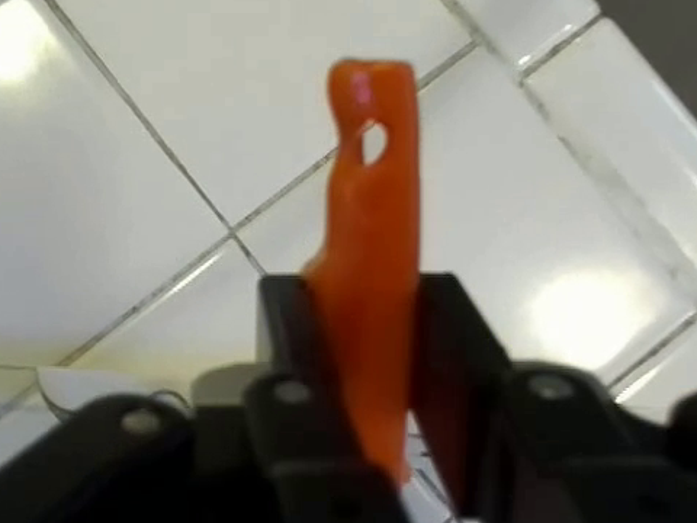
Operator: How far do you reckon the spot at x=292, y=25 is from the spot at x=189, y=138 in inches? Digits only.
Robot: 2.0
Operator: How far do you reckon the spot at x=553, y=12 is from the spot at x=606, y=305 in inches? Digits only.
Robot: 3.8
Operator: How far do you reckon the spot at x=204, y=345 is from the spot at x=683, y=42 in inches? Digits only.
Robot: 46.5
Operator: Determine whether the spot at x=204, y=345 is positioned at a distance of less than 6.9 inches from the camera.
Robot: Nope
